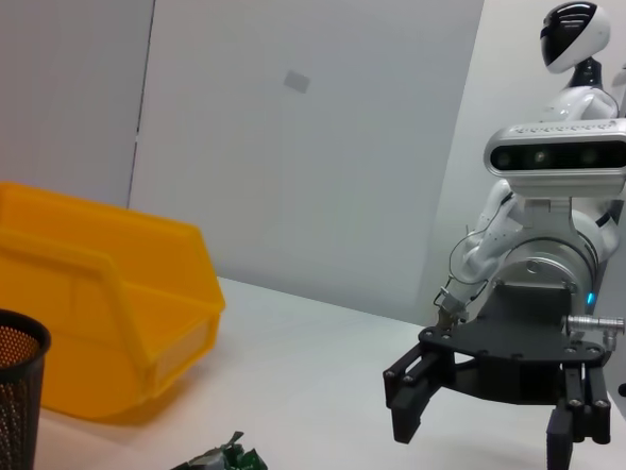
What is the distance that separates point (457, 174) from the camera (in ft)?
7.65

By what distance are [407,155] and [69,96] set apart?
1.274 ft

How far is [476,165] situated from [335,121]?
1.61 meters

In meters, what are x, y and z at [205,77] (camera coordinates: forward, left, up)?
(0.807, 0.134, 0.197)

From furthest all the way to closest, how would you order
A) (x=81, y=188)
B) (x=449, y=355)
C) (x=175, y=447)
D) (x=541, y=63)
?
(x=541, y=63), (x=81, y=188), (x=175, y=447), (x=449, y=355)

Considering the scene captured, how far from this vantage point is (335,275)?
0.83m

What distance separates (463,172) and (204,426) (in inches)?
78.63

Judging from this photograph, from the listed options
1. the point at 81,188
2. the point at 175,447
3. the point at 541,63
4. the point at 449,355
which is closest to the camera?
the point at 449,355

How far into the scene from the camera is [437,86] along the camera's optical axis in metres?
0.77

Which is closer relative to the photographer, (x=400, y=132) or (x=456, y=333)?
(x=456, y=333)

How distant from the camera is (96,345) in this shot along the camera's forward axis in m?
0.42

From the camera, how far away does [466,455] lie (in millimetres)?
492

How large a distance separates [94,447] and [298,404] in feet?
0.54

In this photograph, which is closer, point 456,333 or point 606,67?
point 456,333

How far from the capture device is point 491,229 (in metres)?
1.81

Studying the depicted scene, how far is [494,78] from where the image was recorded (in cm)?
223.4

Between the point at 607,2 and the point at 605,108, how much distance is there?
58.2cm

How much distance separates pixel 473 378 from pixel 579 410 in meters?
0.06

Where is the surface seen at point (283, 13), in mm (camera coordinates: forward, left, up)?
(780, 36, 267)

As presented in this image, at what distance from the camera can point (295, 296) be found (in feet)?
2.63

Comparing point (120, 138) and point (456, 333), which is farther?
point (120, 138)

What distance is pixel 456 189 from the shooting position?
7.680 feet

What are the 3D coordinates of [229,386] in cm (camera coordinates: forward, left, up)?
(52.9, 6.8, -12.4)
